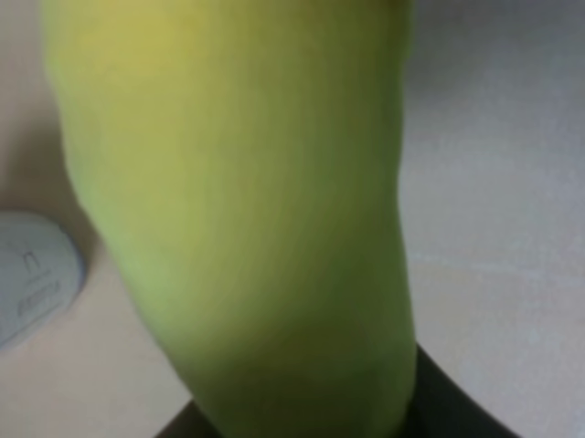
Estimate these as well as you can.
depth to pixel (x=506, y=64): 0.305 m
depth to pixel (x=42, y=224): 0.281 m
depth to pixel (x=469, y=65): 0.304 m
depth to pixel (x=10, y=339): 0.229 m
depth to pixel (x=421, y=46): 0.300 m
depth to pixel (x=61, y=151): 0.293 m
